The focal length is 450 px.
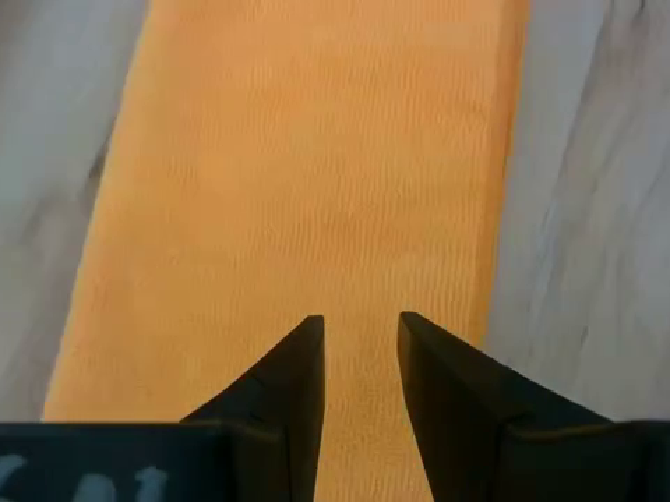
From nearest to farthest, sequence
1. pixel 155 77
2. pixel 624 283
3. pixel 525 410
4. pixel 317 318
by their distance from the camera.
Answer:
pixel 525 410 → pixel 317 318 → pixel 624 283 → pixel 155 77

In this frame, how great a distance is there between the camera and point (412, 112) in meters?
0.17

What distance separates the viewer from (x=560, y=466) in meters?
0.05

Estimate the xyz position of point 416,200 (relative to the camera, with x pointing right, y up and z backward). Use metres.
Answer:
(0.028, 0.018, -0.157)

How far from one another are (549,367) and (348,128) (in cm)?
10.6

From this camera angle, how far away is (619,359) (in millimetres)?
144

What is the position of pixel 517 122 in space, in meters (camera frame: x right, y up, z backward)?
(0.065, 0.046, -0.164)

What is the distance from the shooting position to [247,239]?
0.532 ft

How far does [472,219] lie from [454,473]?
0.314 ft

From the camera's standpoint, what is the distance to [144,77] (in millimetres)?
185

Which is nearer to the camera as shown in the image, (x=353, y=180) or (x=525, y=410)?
(x=525, y=410)

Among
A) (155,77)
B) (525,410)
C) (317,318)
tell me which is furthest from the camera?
(155,77)

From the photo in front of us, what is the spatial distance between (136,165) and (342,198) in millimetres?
84

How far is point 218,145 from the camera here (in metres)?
0.17

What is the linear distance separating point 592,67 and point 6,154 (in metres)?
0.24

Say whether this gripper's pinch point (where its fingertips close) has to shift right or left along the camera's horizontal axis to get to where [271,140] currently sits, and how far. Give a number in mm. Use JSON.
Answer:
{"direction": "left", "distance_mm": 30}

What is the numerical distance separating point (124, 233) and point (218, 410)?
0.13 metres

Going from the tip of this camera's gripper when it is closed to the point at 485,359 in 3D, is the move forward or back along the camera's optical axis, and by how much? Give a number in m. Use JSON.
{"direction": "back", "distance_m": 0.030}

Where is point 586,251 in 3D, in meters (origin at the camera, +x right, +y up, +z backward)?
(0.083, 0.000, -0.152)

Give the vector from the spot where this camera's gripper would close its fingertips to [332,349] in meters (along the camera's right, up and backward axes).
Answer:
(-0.006, -0.013, -0.041)

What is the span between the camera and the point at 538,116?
6.44 inches

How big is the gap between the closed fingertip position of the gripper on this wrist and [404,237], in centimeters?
5.4

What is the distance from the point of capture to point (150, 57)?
0.19m

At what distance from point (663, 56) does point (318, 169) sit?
127 mm

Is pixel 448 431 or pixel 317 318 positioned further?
pixel 317 318

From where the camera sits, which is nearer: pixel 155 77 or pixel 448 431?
pixel 448 431

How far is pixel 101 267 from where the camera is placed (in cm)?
16.8
